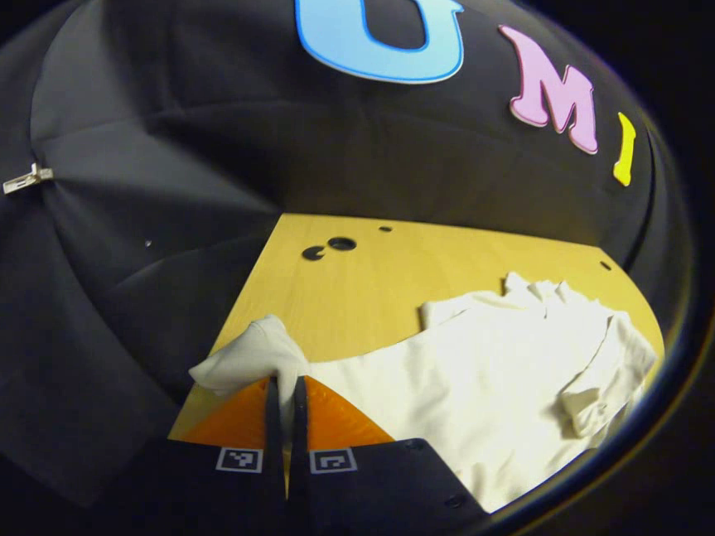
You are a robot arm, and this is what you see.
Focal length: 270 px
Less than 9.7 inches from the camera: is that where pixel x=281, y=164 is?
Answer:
No
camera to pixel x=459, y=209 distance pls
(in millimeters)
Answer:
577 millimeters
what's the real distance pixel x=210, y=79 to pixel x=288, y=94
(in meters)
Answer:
0.142 meters
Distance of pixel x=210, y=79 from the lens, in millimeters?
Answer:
284 millimeters
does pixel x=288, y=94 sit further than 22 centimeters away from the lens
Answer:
Yes
